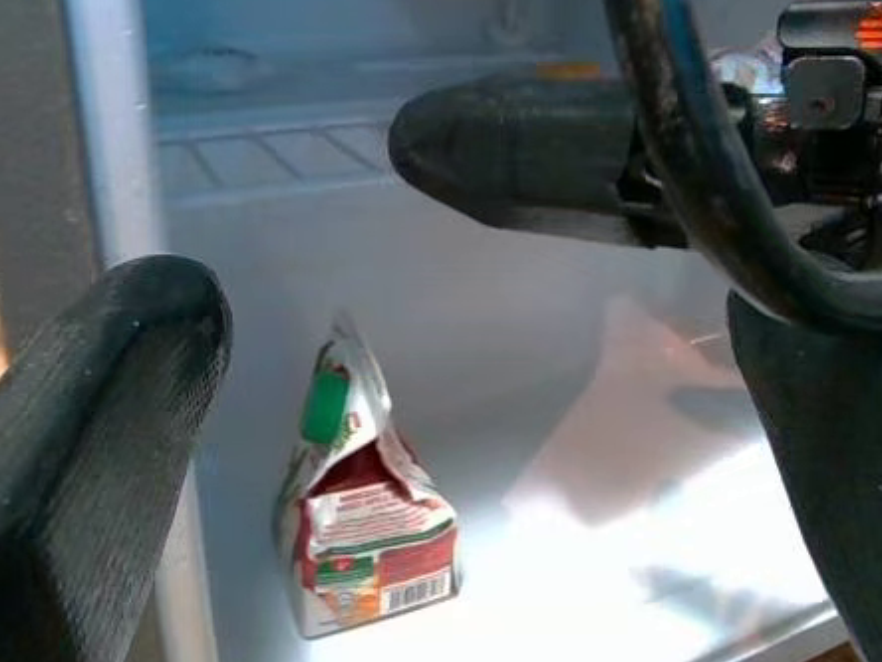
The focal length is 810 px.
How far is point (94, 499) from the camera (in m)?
0.066
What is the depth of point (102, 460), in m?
0.067
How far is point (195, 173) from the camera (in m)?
0.338
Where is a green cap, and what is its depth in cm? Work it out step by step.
Pixel: (326, 398)
Edge pixels: (316, 443), (334, 371)
Size in pixels = √((334 - 316)² + (443 - 371)²) = 74 px
True size ≈ 3.0 cm
Depth = focal length · true size / size in pixels = 810 · 3.0 / 74 = 32.8 cm
